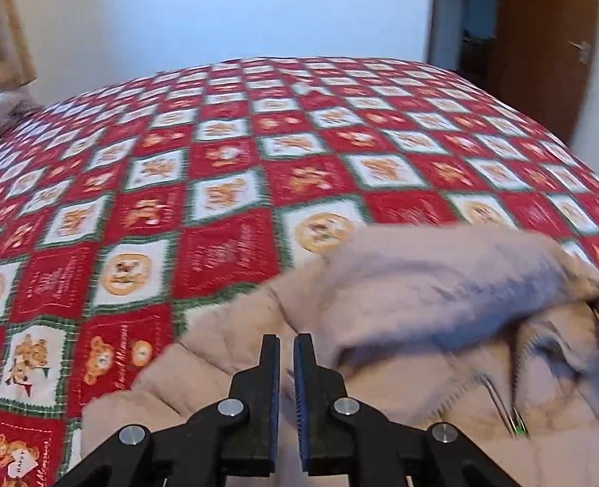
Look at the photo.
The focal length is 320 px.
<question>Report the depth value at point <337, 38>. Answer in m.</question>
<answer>Its depth is about 1.666 m.</answer>
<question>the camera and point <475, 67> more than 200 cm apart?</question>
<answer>yes</answer>
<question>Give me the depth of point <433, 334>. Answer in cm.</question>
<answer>Around 16.9 cm.</answer>
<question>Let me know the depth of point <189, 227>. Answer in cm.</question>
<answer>It's 31.3 cm away.</answer>
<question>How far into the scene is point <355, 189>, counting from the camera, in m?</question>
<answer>0.347 m from the camera.</answer>
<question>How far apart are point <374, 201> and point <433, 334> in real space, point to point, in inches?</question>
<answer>Close to 7.4 in.</answer>
